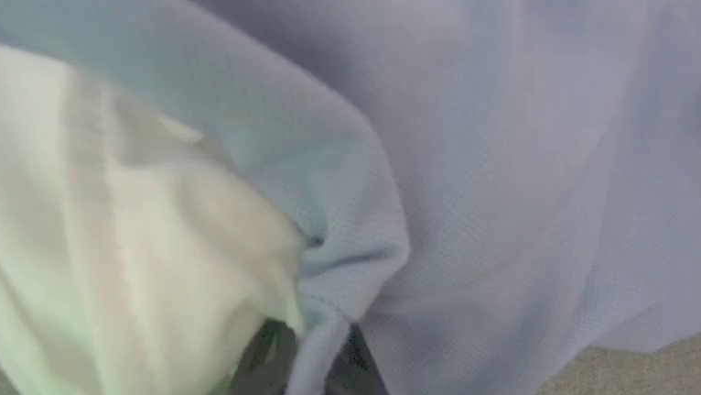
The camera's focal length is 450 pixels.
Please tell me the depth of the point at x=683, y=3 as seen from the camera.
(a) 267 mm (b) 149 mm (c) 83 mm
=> (b) 149 mm
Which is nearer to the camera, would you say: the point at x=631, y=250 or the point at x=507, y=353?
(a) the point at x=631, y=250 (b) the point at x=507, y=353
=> (b) the point at x=507, y=353
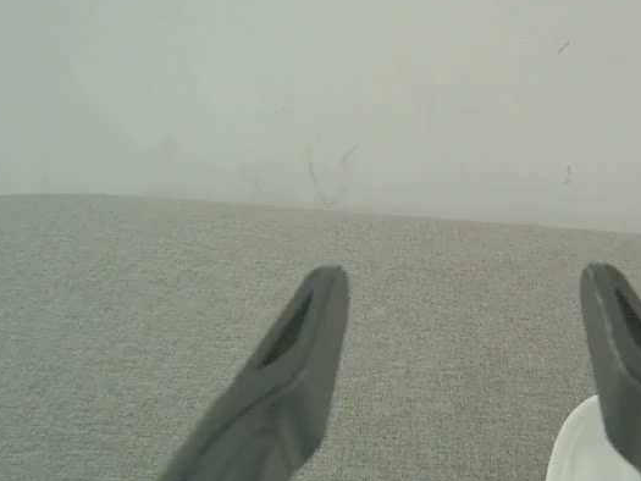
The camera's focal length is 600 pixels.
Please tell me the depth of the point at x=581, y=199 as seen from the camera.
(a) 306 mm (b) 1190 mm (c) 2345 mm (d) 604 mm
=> (d) 604 mm
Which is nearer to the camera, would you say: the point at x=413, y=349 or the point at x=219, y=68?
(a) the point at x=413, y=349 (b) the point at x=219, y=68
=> (a) the point at x=413, y=349
